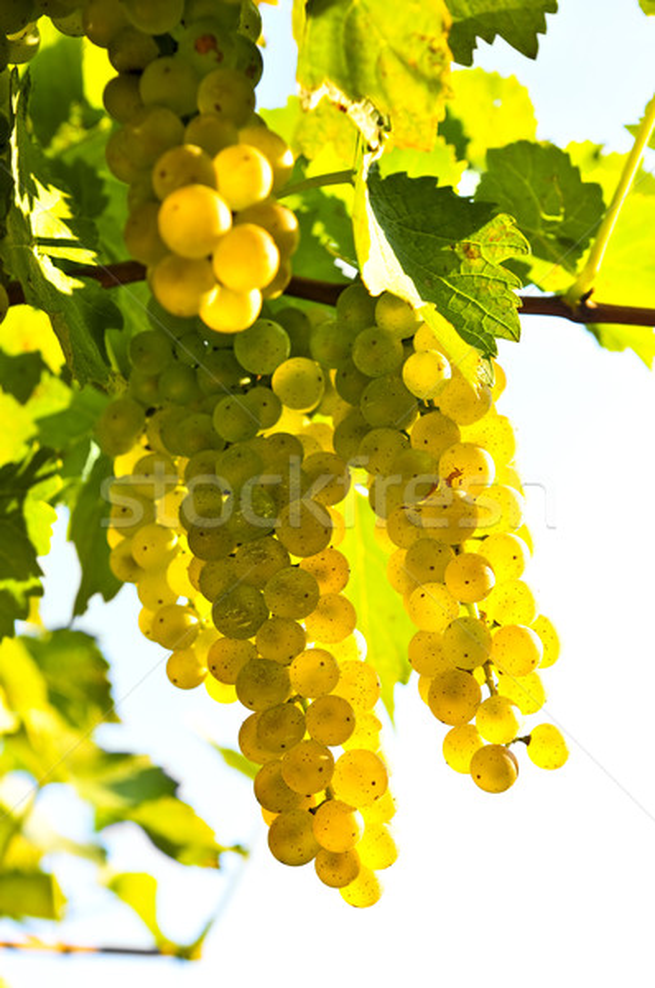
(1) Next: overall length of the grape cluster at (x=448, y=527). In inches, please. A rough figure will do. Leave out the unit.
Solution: 5
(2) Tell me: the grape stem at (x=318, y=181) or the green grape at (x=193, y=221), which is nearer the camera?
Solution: green grape
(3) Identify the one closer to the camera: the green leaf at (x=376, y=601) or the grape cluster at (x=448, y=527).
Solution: grape cluster
